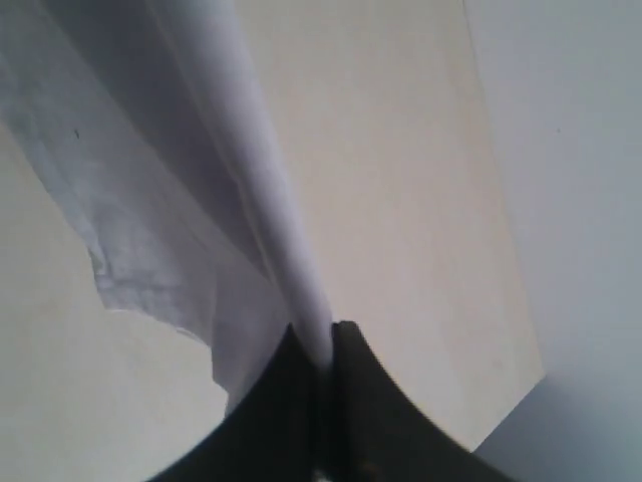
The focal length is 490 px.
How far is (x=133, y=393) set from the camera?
0.37 m

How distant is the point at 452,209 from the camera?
21.33 inches

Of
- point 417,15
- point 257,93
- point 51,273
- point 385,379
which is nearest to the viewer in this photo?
point 385,379

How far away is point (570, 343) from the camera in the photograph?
598 mm

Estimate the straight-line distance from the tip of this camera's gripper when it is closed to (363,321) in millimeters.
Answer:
370

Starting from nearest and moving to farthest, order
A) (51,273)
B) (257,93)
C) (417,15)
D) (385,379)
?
(385,379), (51,273), (257,93), (417,15)

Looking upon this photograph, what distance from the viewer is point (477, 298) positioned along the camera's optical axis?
22.71 inches

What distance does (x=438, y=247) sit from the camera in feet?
1.75

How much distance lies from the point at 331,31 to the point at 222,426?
0.41m

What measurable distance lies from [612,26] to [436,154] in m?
0.18

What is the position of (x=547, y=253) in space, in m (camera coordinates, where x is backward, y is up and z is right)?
(-0.565, -0.036, 0.259)

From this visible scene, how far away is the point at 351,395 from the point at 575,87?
1.512ft

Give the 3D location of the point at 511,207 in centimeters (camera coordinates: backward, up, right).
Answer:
(-58.0, 1.7, 22.4)

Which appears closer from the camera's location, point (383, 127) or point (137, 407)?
point (137, 407)

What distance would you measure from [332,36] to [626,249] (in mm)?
345

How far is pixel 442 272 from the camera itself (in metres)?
0.54

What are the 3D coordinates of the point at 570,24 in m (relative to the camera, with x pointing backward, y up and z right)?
(-0.434, 0.171, 0.218)

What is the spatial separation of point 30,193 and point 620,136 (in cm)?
46.9

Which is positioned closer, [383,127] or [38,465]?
[38,465]

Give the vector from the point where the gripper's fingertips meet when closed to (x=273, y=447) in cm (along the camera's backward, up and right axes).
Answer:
(5.2, 0.3, -0.8)

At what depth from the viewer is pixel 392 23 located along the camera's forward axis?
47.3 cm

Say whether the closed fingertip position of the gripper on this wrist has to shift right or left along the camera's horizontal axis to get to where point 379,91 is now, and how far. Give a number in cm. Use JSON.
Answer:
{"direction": "right", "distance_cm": 5.6}

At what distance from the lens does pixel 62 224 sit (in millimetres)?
330

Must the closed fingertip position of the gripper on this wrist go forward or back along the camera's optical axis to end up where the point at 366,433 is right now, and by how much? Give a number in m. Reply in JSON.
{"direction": "back", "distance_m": 0.048}

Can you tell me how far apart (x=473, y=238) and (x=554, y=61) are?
7.90 inches

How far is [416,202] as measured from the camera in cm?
51.0

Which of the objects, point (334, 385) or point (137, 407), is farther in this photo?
point (137, 407)
